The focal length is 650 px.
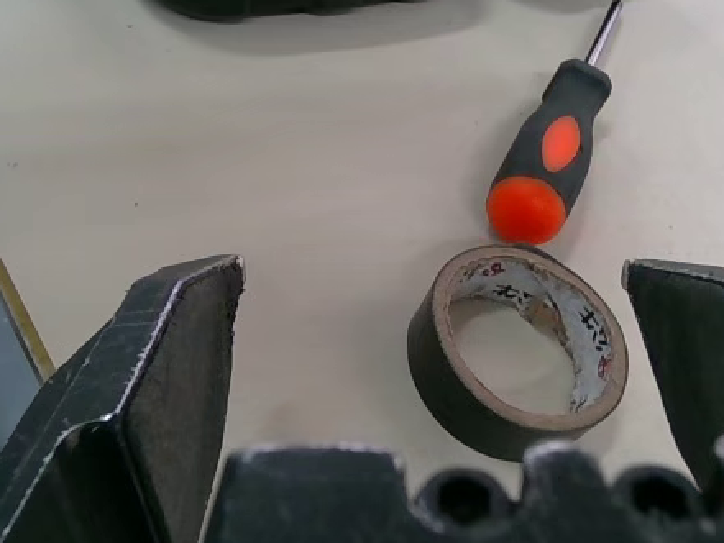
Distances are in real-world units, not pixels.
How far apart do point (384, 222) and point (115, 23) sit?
0.103 m

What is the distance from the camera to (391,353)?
6.03 inches

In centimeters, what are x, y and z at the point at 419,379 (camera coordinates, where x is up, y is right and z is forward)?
(-2.5, 1.3, 14.8)

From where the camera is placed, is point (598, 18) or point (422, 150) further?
point (598, 18)

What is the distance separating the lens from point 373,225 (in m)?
0.177

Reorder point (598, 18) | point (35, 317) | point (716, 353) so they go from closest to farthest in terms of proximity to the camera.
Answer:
point (716, 353), point (35, 317), point (598, 18)

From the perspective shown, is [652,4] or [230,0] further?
[652,4]

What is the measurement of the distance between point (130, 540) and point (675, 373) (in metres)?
0.072

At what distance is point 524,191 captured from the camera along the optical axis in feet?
0.573

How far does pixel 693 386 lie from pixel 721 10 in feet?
1.100

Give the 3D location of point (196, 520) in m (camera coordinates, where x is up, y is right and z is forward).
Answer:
(-0.028, -0.018, 0.074)

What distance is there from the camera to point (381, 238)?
6.88 inches

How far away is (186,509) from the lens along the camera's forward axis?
7.1 centimetres

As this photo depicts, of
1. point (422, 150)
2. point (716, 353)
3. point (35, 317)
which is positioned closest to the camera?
point (716, 353)

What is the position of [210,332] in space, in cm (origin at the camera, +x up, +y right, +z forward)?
(-0.8, -2.0, 8.6)

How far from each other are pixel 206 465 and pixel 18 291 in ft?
0.269

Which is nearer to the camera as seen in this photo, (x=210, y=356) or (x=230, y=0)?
(x=210, y=356)

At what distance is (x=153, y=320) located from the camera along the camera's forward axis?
71 millimetres

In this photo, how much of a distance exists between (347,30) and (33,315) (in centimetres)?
14.4

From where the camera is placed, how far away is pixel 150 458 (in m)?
0.063

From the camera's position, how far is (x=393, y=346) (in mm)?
154

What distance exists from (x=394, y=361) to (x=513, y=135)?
0.103m

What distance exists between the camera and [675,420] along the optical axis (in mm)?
90
